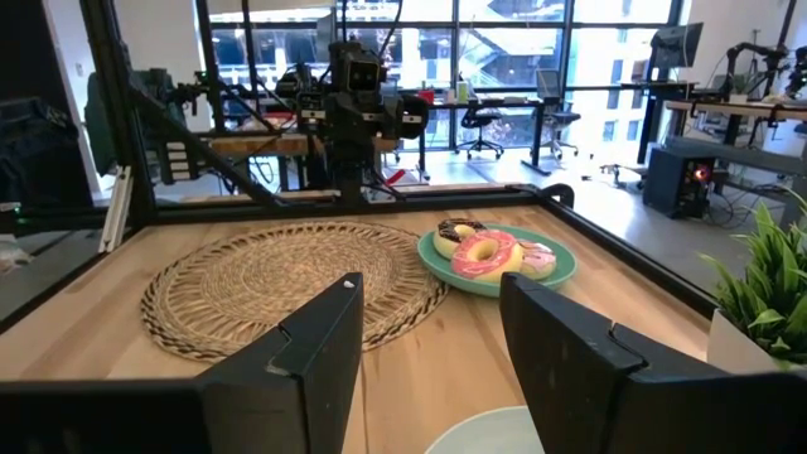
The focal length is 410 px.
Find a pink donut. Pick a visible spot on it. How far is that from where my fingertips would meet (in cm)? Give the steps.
Where the fingertips would meet: pixel (441, 296), depth ≈ 10.9 cm
Pink donut: pixel (488, 256), depth ≈ 49.8 cm
Forward = object depth − fingertip depth = 49.8 − 10.9 = 38.9 cm
Right of the fingertips ≈ 9.5 cm
Down from the fingertips ≈ 1.8 cm
Distance = √(forward² + right² + down²) = √(38.9² + 9.5² + 1.8²) = 40.1 cm
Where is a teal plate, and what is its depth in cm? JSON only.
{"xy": [438, 265], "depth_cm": 51.8}
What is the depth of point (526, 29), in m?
4.016
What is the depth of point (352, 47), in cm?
58.5
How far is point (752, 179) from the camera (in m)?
3.176
